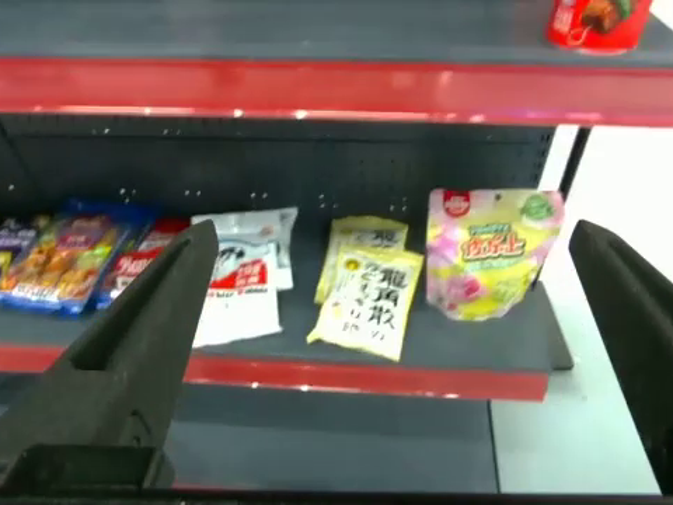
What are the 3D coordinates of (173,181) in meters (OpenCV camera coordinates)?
(-0.282, -0.123, 0.822)

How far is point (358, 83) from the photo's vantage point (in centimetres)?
33.6

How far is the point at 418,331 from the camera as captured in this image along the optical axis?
0.656m

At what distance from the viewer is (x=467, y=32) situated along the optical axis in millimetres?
361

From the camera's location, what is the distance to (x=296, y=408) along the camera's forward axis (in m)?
1.007

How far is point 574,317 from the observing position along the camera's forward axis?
4.134 ft

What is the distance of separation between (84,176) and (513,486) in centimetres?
106.3

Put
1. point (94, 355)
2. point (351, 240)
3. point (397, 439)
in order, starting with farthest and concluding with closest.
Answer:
point (397, 439)
point (351, 240)
point (94, 355)

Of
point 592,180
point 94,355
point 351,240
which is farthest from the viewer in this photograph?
point 592,180

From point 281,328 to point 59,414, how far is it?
0.607 metres

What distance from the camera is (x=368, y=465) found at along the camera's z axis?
0.924 m

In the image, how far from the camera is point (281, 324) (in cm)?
67.6

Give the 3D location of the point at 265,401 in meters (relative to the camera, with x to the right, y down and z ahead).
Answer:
(-0.152, 0.330, 1.023)

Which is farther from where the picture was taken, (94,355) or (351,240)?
(351,240)

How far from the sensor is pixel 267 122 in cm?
71.7

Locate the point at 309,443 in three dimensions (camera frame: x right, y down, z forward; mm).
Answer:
(-53, 397, 959)

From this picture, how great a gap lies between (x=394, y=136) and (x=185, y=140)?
1.103ft

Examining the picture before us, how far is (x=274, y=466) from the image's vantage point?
93.5 centimetres

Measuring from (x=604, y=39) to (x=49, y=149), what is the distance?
83.2 centimetres

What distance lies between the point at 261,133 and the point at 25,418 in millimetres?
699

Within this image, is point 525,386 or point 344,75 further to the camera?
point 525,386

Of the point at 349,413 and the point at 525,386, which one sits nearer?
the point at 525,386
